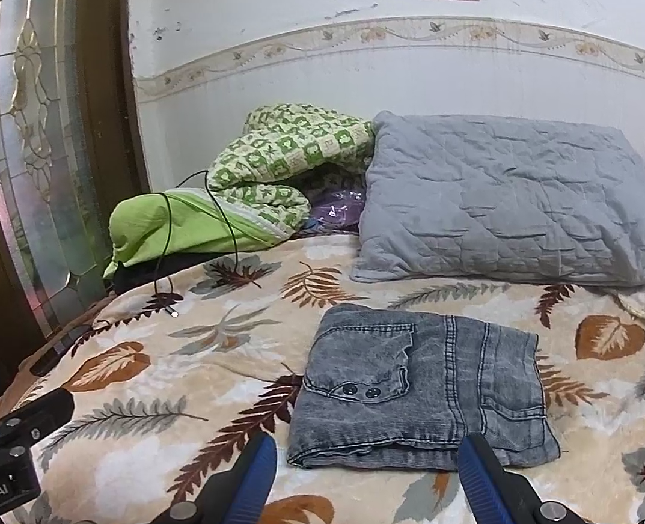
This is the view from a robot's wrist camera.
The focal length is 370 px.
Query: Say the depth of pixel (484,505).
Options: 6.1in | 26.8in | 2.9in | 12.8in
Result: 2.9in
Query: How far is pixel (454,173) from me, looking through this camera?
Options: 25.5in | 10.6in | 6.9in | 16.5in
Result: 25.5in
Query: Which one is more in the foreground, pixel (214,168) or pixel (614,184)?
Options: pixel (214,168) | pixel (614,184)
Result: pixel (614,184)
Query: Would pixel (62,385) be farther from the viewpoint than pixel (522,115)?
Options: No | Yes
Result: No
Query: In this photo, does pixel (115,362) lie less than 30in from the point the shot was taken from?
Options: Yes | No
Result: Yes
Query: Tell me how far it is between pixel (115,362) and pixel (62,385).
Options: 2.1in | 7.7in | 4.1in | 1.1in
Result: 4.1in
